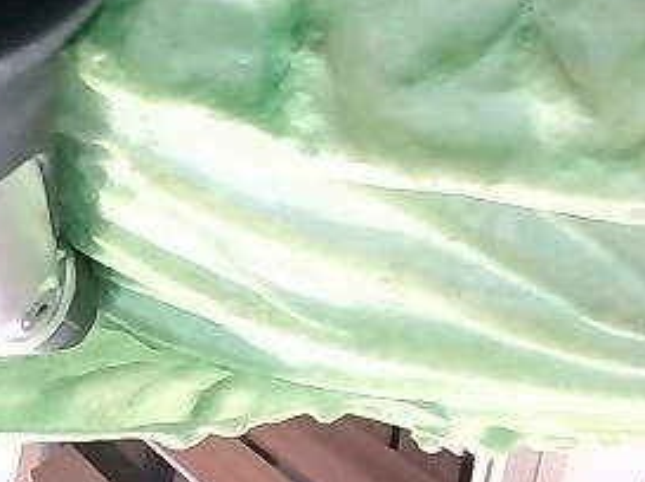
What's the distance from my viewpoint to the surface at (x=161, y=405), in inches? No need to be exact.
It's 4 inches away.
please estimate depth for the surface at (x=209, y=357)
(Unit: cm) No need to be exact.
Approximately 11 centimeters.
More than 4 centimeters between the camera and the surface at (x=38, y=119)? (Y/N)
Y.
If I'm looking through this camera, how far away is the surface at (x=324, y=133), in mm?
It's about 81 millimeters away.
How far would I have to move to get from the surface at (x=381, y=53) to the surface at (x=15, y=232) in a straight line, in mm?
It's about 48 millimeters.
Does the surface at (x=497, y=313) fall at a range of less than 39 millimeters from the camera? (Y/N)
N.
